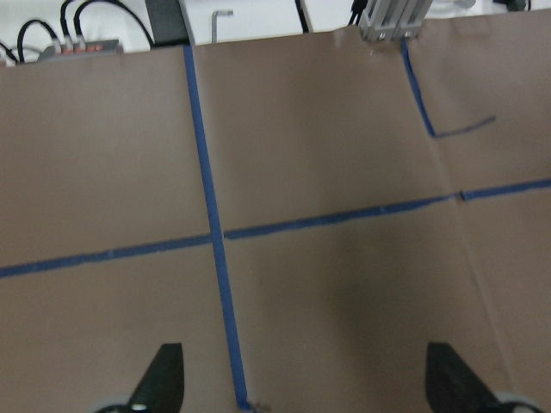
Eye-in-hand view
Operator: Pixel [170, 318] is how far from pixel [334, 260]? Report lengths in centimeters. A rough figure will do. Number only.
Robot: 16
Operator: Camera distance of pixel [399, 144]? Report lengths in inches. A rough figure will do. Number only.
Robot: 18
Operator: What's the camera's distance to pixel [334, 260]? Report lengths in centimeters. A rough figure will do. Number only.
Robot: 39
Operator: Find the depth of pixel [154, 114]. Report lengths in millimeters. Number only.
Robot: 453
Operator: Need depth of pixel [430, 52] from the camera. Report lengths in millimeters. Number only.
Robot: 502
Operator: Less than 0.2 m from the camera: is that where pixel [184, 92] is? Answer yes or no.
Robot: no
